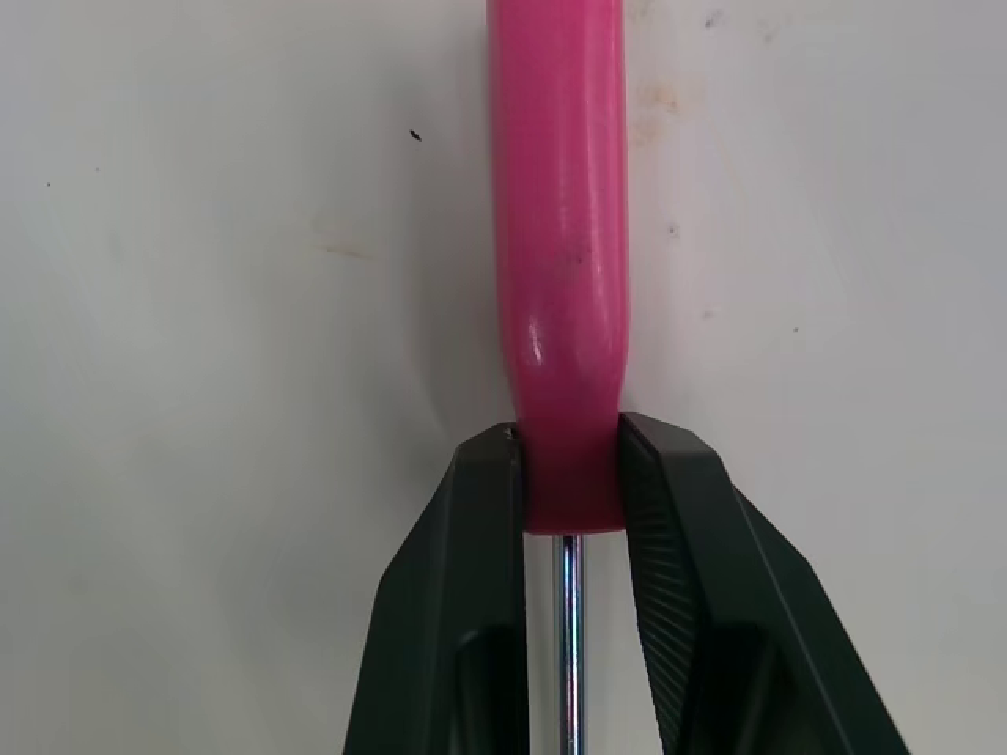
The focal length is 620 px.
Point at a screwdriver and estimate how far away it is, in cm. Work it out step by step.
Position in the image: (557, 235)
Edge pixels: (509, 378), (621, 374)
Span in the image = sqrt((621 - 509)^2 + (378 - 374)^2) = 112 px
Real span ≈ 1.6 cm
Depth = focal length * real span / span in the image = 620 * 1.6 / 112 = 8.9 cm
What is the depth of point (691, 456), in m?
0.075
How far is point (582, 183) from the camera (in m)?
0.083
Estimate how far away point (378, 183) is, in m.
0.102
